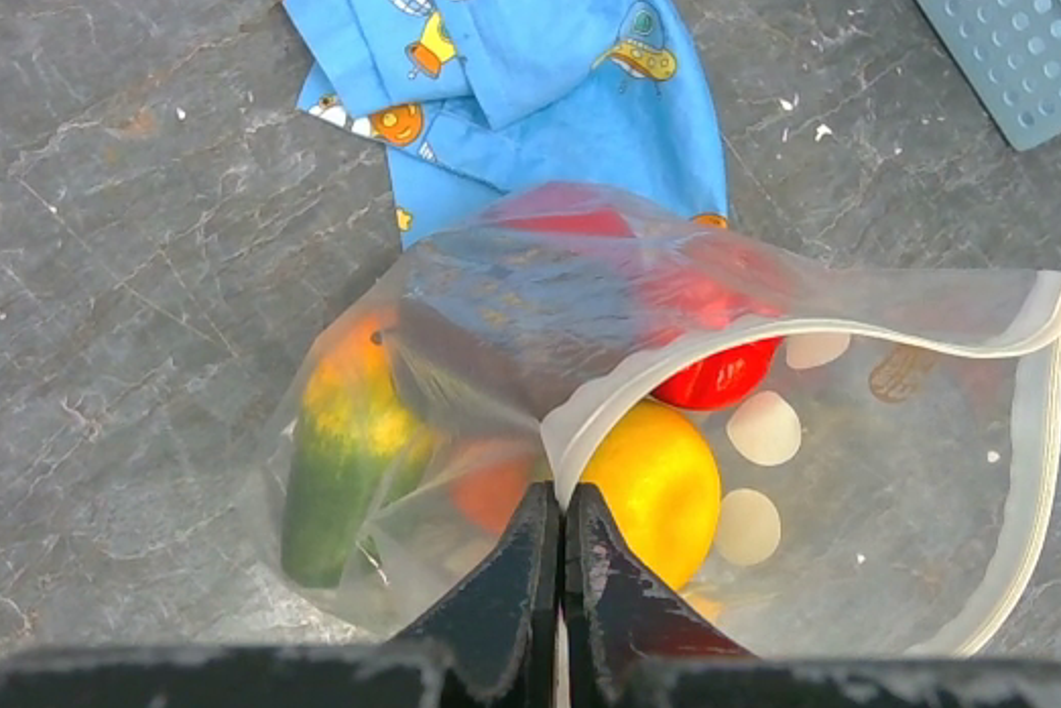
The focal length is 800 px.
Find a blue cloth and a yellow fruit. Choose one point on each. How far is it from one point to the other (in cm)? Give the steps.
Blue cloth: at (507, 43), depth ~ 37.4 cm
Yellow fruit: at (655, 475), depth ~ 27.1 cm
Gap in the image plane ~ 20.2 cm
Depth gap = 37.4 - 27.1 = 10.3 cm
Straight-line distance = sqrt(gap in the image plane**2 + depth gap**2) = sqrt(20.2**2 + 10.3**2) = 22.7 cm
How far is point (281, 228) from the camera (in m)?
0.379
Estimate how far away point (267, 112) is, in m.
0.383
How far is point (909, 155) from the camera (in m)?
0.445
